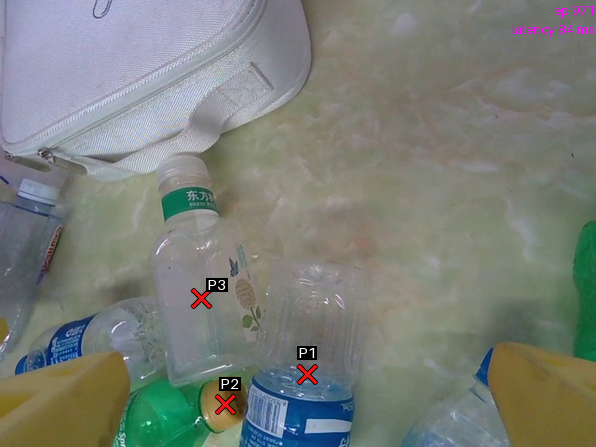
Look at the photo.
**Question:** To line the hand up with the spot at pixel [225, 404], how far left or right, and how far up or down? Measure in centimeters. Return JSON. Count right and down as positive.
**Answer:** {"right_cm": -4.9, "down_cm": 12.2}

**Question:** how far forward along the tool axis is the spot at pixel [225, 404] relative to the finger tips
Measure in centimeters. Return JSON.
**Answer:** {"result_cm": 8.7}

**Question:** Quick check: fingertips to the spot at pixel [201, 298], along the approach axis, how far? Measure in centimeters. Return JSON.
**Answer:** {"result_cm": 11.7}

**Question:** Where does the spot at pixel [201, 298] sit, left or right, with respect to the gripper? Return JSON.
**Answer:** {"result": "left"}

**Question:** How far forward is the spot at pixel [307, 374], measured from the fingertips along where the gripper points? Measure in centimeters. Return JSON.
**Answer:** {"result_cm": 7.3}

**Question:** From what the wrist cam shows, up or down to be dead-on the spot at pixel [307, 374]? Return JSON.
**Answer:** {"result": "down"}

